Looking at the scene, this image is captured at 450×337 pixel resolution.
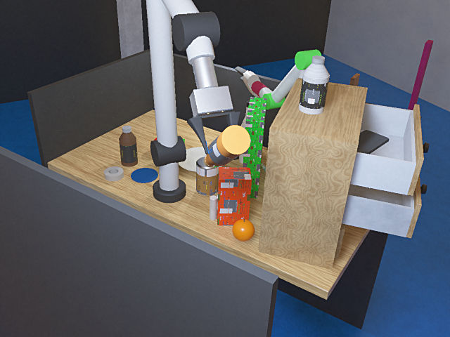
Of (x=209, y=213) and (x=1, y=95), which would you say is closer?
(x=209, y=213)

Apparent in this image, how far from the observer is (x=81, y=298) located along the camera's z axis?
3.559ft

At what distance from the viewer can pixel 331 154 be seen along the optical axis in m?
1.065

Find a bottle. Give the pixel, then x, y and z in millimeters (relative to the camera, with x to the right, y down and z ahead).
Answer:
(314, 87), at (217, -196, 1123)

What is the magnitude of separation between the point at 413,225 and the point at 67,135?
46.92 inches

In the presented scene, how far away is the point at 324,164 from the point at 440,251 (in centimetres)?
177.4

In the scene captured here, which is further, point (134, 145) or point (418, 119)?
point (134, 145)

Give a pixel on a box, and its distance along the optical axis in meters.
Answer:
(256, 140), 1.386 meters

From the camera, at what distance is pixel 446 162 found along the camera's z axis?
3349 mm

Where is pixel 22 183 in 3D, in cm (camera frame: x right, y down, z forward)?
(-43.8, 3.3, 100.5)

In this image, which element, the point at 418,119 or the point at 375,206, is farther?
the point at 418,119

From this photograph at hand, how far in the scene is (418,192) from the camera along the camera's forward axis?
1126mm

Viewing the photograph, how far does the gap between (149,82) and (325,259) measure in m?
1.126

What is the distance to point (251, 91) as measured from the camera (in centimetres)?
169.9

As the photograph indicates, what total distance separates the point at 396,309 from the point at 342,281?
14.83 inches

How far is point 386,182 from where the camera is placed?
108.5cm

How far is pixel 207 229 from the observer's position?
1.355 metres

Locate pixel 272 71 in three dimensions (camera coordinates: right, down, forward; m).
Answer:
(0.494, -1.007, 4.843)

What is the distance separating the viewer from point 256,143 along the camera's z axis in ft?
4.564
